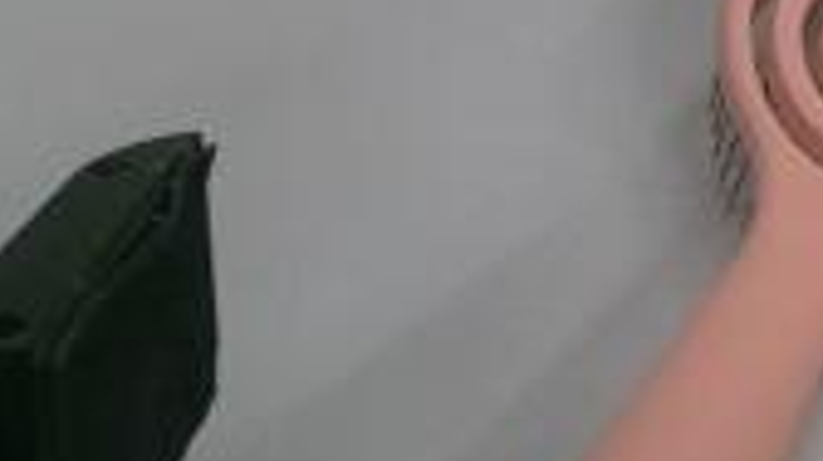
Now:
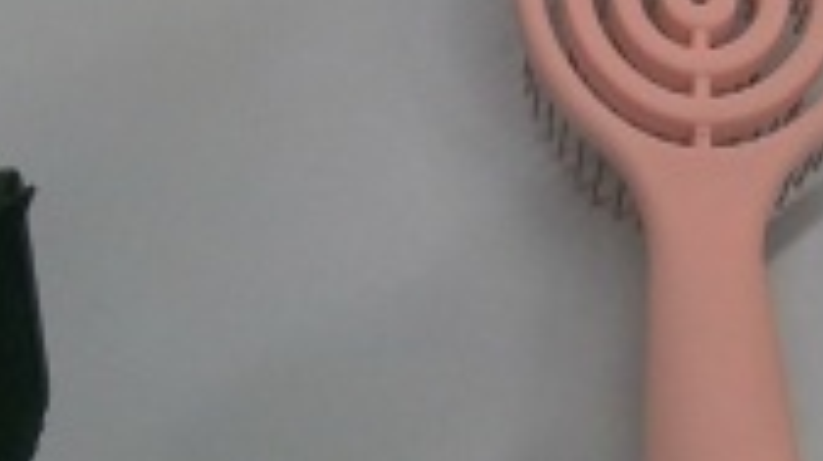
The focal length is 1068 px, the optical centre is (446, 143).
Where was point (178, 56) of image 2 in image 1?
[261, 100]
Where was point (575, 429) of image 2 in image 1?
out of view
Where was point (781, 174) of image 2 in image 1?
out of view
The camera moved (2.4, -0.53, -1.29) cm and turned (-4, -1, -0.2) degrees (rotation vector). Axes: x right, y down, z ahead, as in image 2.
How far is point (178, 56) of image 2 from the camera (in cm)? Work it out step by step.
In image 1: (261, 100)
Lens distortion: small
Corrected for the turn = (261, 100) rotated by (4, 1, 0.2) degrees = (280, 25)
Disparity in x = 280 − 178 = 102 px
Pixels from centre = 280 − 446 = -166 px
Depth = (focal length × move right − pixels from centre × move ahead) ÷ disparity = (1068 × 2.4 − (-166) × (-1.29)) ÷ 102 = (2563.2 − 214.14) ÷ 102 = 2349.06 ÷ 102 = 23.0 cm
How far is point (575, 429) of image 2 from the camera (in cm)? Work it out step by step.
In image 1: out of view, so can't triangulate
Depth by eye ≈ 19.0 cm
